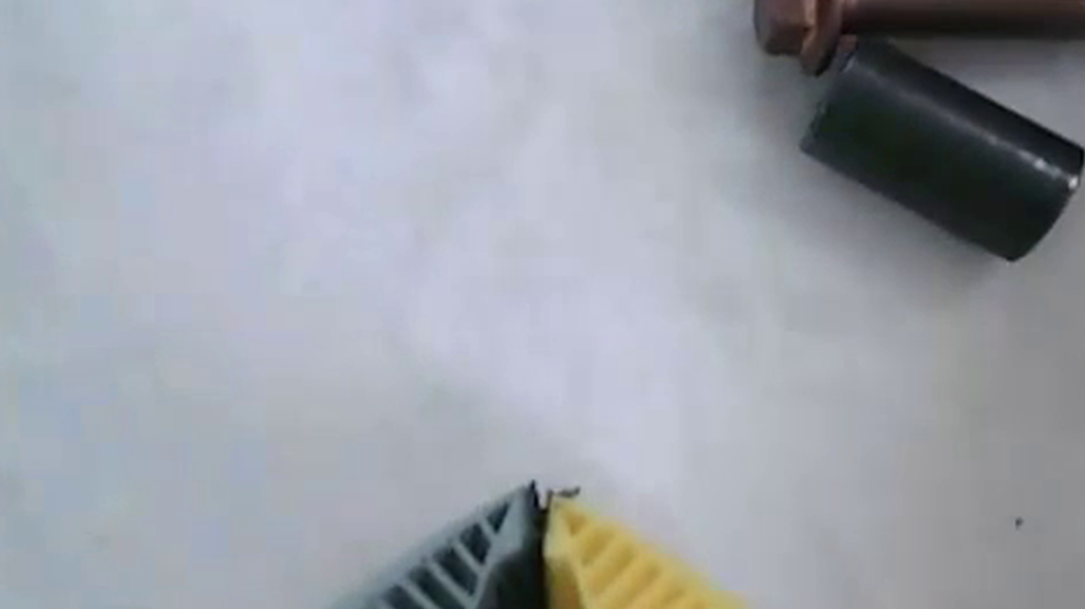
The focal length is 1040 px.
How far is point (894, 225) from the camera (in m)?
0.155
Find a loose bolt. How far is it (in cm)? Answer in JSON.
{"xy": [1016, 1], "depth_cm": 14.7}
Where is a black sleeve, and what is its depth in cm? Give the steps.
Pixel: (945, 149)
Opposite edges: (828, 90), (1061, 214)
Size in the image = √((1061 − 828)² + (214 − 90)²) = 264 px
Actual size ≈ 3.5 cm
Depth = focal length × actual size ÷ size in the image = 1040 × 3.5 ÷ 264 = 13.8 cm
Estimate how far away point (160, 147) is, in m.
0.160
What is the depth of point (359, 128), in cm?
15.9
